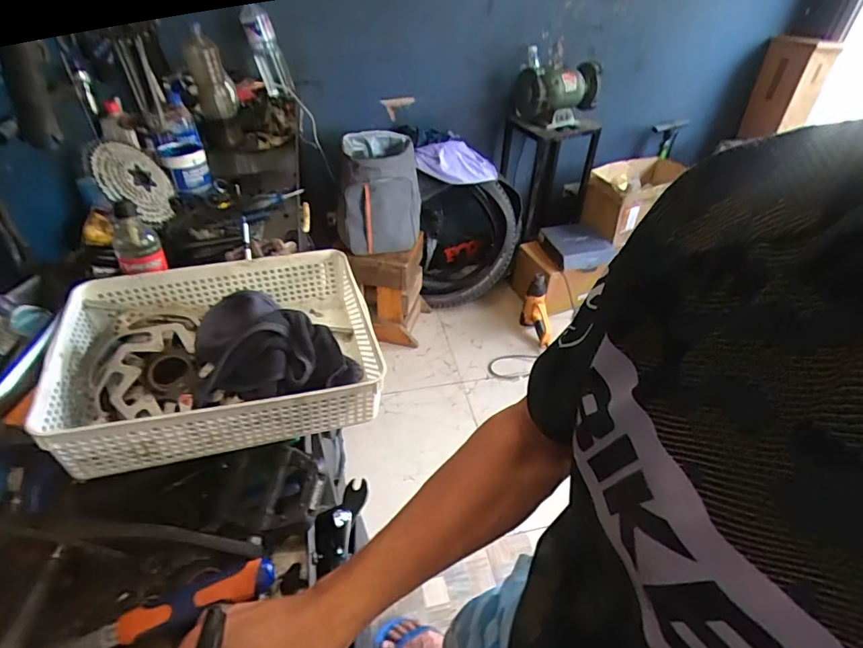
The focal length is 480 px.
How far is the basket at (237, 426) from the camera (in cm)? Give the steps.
Edge pixels: (25, 422), (382, 353)
True span ≈ 43.1 cm
Span in the image = √((382 - 25)² + (422 - 353)²) = 364 px
Distance = focal length · true span / span in the image = 480 · 43.1 / 364 = 56.8 cm
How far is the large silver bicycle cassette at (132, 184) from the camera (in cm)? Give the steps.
Edge pixels: (86, 159), (172, 207)
True span ≈ 20.1 cm
Span in the image = √((172 - 86)² + (207 - 159)²) = 98 px
Distance = focal length · true span / span in the image = 480 · 20.1 / 98 = 98.4 cm
